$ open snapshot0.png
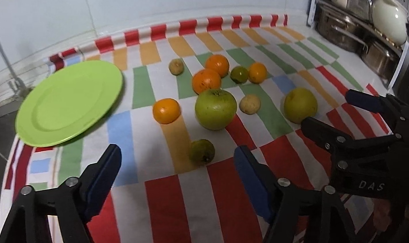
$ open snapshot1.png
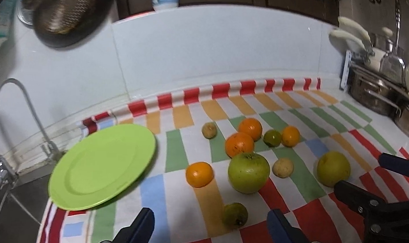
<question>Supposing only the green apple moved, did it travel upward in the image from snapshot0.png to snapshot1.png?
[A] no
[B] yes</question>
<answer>[A] no</answer>
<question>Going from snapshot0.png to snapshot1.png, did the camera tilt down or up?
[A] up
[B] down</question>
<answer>[A] up</answer>
